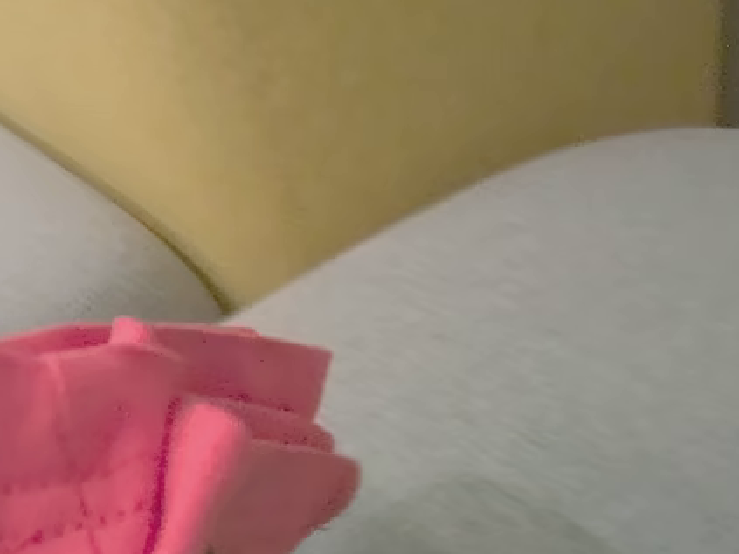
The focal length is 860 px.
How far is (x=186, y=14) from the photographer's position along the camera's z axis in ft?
1.39

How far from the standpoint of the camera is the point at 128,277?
1.574 ft

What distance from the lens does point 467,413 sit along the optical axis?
10.03 inches

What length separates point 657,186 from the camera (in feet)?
1.16

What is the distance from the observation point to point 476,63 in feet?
1.53

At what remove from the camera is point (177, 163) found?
492 mm

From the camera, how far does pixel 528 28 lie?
47.5cm

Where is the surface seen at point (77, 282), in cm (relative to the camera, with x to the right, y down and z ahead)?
(-15.8, -0.1, 46.8)

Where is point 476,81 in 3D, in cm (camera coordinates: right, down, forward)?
(4.6, -9.0, 46.9)

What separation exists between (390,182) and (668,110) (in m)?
0.17

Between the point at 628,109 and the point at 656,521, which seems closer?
the point at 656,521

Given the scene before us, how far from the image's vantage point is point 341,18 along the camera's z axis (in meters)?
0.42

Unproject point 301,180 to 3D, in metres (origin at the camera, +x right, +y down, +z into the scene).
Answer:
(-0.035, -0.047, 0.456)

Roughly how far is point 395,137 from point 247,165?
72 mm

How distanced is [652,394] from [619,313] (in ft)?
0.13

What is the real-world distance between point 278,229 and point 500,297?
19.4cm

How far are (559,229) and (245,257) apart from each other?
20.6 centimetres

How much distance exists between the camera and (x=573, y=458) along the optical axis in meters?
0.23

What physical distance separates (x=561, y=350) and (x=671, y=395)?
35 millimetres
